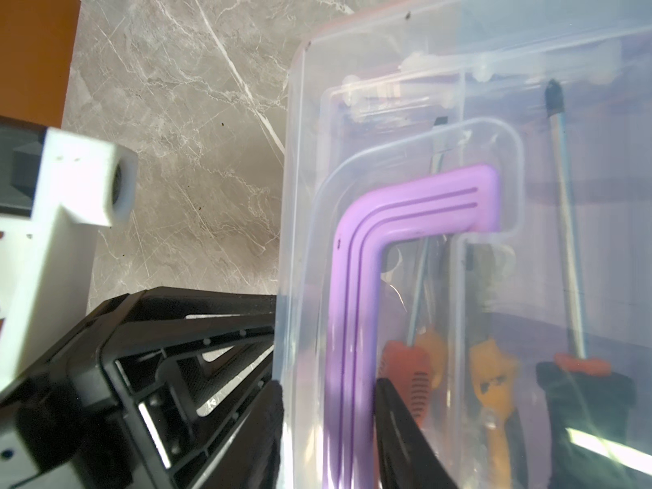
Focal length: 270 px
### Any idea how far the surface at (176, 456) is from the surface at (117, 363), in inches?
Roughly 1.7 inches in a straight line.

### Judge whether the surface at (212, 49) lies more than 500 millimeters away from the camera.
no

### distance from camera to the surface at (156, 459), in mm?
Maybe 103 millimeters.

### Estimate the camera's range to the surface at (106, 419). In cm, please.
About 9.8 centimeters from the camera.

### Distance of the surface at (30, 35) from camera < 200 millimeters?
no

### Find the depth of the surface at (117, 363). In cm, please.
9.7 centimeters, roughly.

